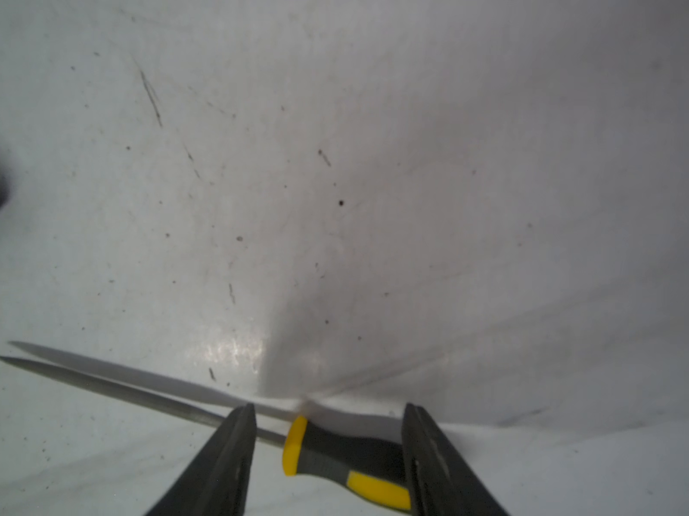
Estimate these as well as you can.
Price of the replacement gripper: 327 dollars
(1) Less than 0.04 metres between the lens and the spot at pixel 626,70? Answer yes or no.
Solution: no
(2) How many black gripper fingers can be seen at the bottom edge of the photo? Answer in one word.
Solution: Two
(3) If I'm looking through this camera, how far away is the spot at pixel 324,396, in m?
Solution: approx. 0.119 metres
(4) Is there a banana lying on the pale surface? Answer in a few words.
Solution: No, there isn't.
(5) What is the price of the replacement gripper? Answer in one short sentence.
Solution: The replacement gripper costs 327 dollars.
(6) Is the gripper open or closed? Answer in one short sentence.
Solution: The gripper is open.
